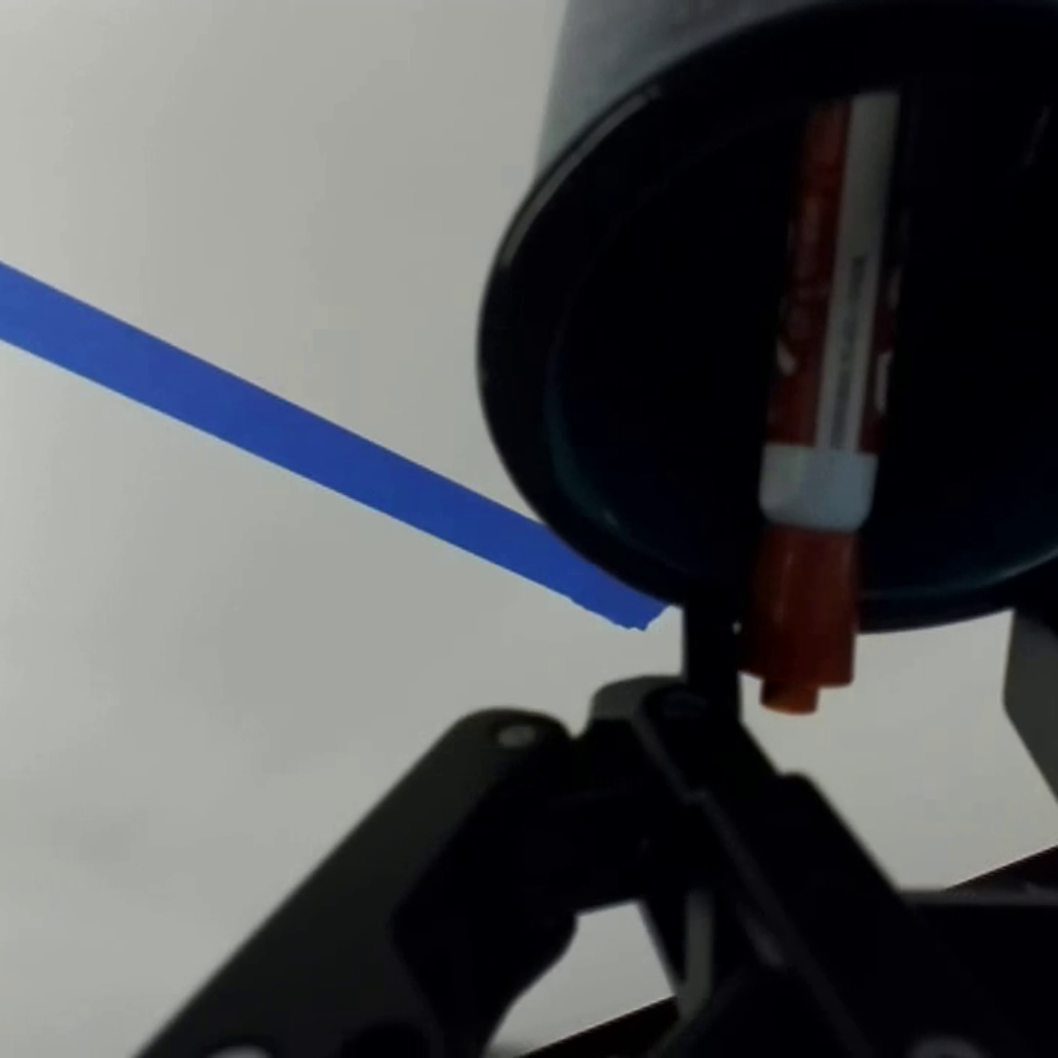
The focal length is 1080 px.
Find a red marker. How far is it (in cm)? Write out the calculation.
Position in the image: (845, 262)
Endpoints: (771, 393), (884, 407)
Span in the image = √((884 - 771)² + (407 - 393)²) = 114 px
Real span ≈ 1.6 cm
Depth = focal length · real span / span in the image = 1080 · 1.6 / 114 = 15.2 cm
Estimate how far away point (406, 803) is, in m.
0.11
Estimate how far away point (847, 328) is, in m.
0.15
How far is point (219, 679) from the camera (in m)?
0.37
